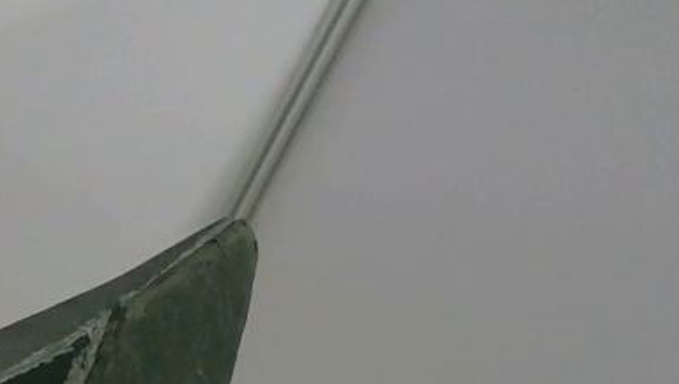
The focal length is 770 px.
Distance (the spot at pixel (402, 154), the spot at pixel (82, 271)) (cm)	37.9
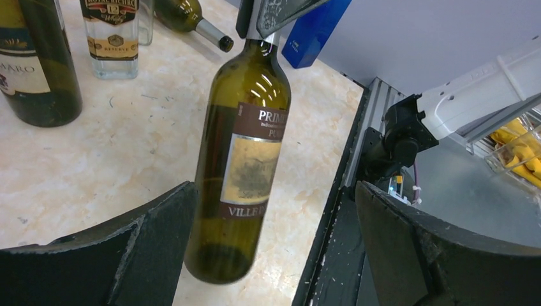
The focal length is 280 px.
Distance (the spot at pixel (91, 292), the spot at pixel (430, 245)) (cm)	9.0
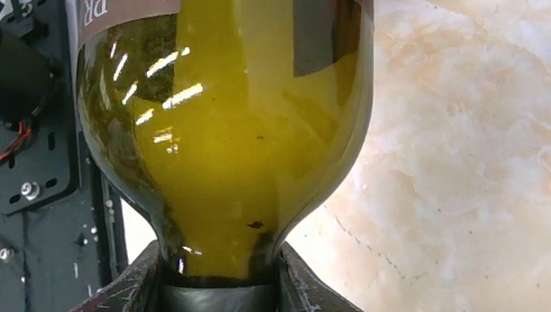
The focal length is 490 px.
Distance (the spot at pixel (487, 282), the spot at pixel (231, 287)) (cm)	17.8
